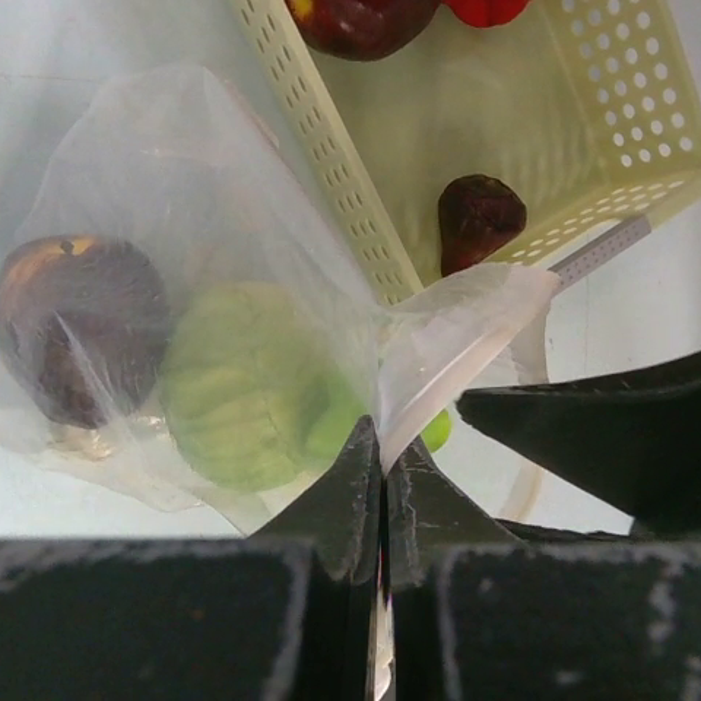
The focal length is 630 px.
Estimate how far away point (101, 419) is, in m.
0.306
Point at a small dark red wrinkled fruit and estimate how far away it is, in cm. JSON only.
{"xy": [482, 211], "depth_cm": 35.5}
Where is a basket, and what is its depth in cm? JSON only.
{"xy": [546, 102], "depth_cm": 41.0}
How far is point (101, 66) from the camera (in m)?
0.308
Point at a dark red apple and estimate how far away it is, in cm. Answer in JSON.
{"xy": [357, 29], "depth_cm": 30.4}
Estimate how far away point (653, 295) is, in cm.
46.6
